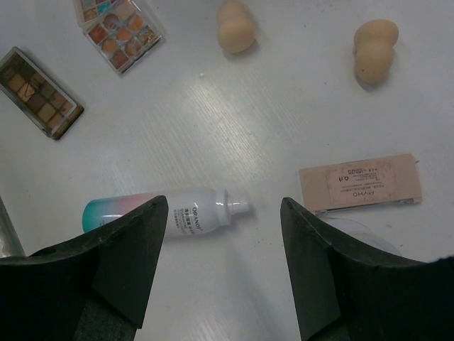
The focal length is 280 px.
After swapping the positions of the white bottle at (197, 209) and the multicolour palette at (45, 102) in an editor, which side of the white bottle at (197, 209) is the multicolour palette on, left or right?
right
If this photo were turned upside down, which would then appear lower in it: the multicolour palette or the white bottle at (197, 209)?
the multicolour palette
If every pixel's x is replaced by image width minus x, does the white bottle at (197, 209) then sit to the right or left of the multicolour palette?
left
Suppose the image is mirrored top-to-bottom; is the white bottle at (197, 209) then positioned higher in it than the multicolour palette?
yes
